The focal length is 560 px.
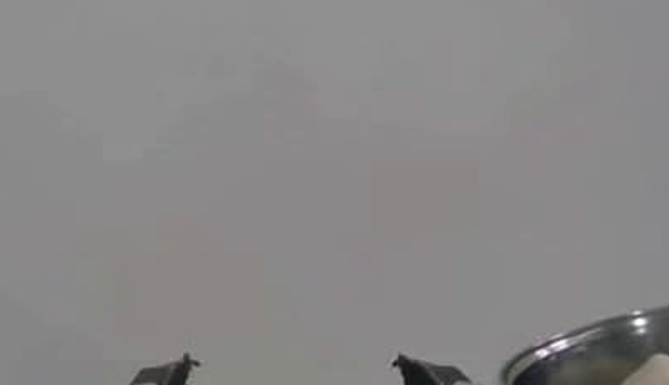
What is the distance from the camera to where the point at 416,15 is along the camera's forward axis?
733 millimetres

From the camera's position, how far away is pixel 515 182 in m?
0.720

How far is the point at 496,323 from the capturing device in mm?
698

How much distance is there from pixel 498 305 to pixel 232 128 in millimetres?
395

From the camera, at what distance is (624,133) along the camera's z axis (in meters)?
0.738

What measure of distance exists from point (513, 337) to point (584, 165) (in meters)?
0.228

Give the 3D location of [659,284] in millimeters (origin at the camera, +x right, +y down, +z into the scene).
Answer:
(393, 115, 719)

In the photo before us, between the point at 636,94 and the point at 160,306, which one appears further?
the point at 636,94

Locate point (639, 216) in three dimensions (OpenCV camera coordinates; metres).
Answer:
(0.370, 0.032, 0.729)

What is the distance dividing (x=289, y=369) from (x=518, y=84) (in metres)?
0.451

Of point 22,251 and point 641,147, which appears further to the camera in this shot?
point 641,147

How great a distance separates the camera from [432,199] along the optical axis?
70.9 cm

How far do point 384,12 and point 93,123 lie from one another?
39.3 cm

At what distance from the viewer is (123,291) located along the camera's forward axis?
2.195 ft

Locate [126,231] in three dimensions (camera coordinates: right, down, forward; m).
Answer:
(-0.264, 0.048, 0.677)

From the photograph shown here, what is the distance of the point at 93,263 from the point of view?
0.670 m

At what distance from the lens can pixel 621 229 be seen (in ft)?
2.378

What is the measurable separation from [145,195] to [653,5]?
26.41 inches

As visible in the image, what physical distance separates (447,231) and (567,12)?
12.11 inches

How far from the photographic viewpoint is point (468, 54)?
73.2 cm
